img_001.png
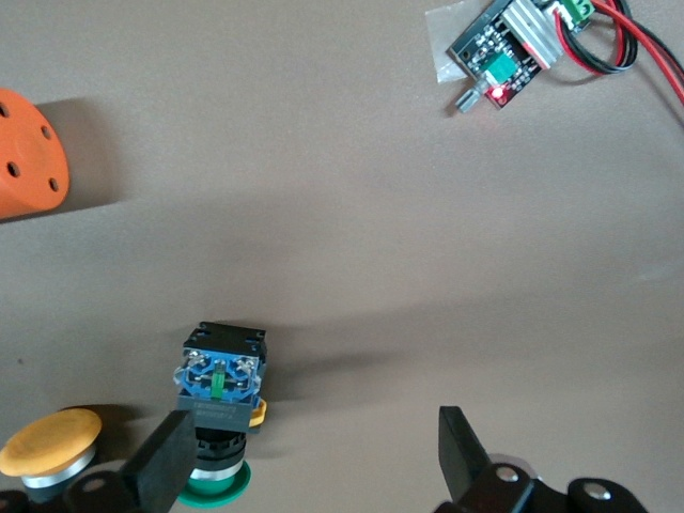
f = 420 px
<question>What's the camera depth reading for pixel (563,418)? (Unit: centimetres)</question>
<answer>About 23.0 centimeters.</answer>
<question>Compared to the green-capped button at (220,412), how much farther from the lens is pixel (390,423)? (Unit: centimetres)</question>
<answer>by 4.0 centimeters</answer>
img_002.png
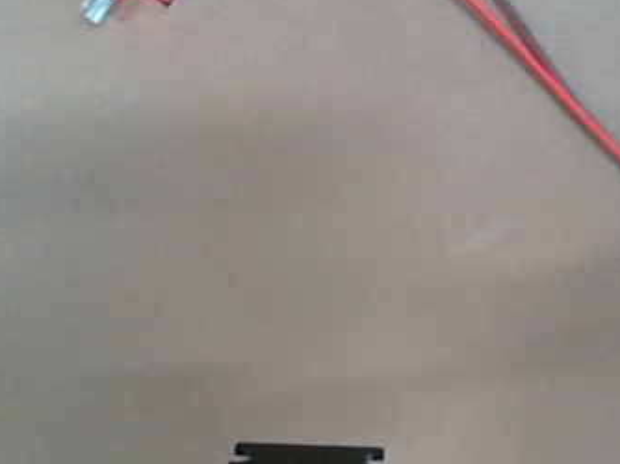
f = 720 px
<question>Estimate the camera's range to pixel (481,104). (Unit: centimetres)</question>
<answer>Somewhere near 22.5 centimeters.</answer>
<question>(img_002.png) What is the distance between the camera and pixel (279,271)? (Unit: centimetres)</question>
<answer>It's roughly 24.3 centimeters from the lens.</answer>
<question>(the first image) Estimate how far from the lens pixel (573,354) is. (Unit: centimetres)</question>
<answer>I'd estimate 22.0 centimeters.</answer>
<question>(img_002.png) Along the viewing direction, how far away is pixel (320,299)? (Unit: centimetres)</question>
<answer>Around 24.5 centimeters.</answer>
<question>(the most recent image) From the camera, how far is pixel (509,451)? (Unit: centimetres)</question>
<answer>25.8 centimeters from the camera.</answer>
